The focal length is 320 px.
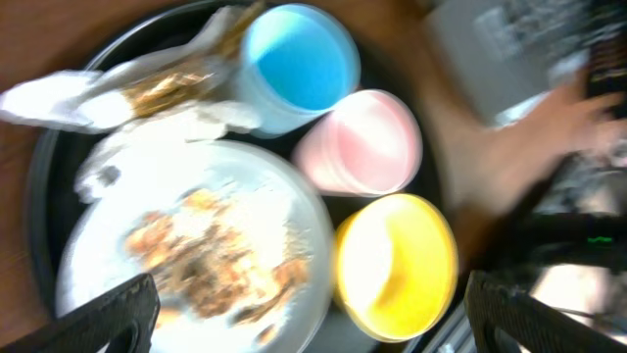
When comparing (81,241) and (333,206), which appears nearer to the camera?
(81,241)

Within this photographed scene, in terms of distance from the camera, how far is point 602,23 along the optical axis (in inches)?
9.47

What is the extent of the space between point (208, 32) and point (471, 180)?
33.6 centimetres

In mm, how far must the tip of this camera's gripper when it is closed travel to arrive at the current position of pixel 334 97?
157

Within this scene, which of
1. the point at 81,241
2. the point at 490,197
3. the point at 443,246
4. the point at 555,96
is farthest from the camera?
the point at 555,96

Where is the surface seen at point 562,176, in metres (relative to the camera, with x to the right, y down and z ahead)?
(0.375, -0.002, 0.475)

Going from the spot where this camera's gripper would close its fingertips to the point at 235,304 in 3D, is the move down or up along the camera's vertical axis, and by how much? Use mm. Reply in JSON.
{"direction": "down", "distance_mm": 65}

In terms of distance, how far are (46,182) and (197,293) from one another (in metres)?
0.122

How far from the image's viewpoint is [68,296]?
0.630 ft

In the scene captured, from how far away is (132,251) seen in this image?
0.713 ft

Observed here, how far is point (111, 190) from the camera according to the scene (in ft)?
0.703

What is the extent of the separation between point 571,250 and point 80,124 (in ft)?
1.603

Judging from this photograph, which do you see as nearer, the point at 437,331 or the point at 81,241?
the point at 81,241

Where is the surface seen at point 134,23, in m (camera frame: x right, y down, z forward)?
(-0.132, -0.113, 0.232)

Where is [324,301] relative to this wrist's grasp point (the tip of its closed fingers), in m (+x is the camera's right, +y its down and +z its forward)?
(0.010, 0.071, 0.172)

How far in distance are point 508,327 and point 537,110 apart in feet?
1.703

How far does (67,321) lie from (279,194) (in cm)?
21.1

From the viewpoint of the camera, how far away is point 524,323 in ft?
0.229

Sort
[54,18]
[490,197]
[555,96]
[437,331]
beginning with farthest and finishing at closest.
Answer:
1. [555,96]
2. [490,197]
3. [437,331]
4. [54,18]

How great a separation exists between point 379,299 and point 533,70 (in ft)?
0.996

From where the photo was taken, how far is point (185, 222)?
233 mm

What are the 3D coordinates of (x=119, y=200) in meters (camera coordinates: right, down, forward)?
(-0.134, 0.016, 0.216)

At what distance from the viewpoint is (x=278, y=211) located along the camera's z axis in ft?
0.888

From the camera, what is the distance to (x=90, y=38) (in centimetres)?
23.6

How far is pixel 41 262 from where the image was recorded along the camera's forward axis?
19.1 cm

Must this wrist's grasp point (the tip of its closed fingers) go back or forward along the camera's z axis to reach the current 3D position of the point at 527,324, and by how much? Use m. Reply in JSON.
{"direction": "back", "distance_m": 0.026}
